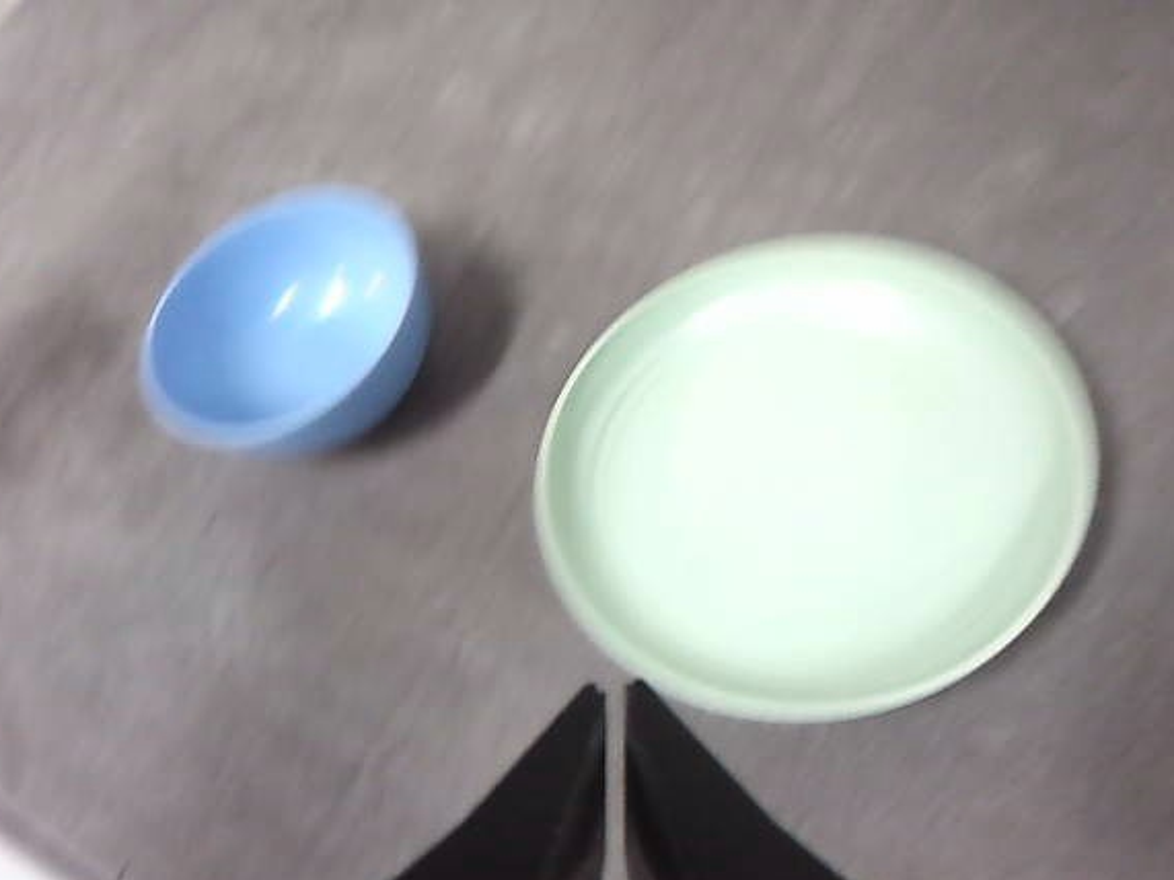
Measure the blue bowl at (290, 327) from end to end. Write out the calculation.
True size ≈ 13.1 cm
Edge pixels: (151, 321), (428, 321)
Size in the image = 428 − 151 = 277 px
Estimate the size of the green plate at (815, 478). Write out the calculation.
True size ≈ 20.0 cm
Edge pixels: (537, 478), (1096, 478)
Size in the image = 1096 − 537 = 559 px
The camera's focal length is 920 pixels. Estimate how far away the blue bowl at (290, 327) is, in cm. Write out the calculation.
Depth = focal length × true size / size in the image = 920 × 13.1 / 277 = 43.5 cm
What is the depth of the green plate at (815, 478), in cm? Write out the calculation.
Depth = focal length × true size / size in the image = 920 × 20.0 / 559 = 32.9 cm
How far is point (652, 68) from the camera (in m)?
0.497
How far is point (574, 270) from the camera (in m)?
0.446
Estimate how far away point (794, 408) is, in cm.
37.6
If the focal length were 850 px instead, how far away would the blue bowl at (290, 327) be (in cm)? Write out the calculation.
Depth = focal length × true size / size in the image = 850 × 13.1 / 277 = 40.2 cm
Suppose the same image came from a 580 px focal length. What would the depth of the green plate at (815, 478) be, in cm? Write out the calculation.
Depth = focal length × true size / size in the image = 580 × 20.0 / 559 = 20.8 cm
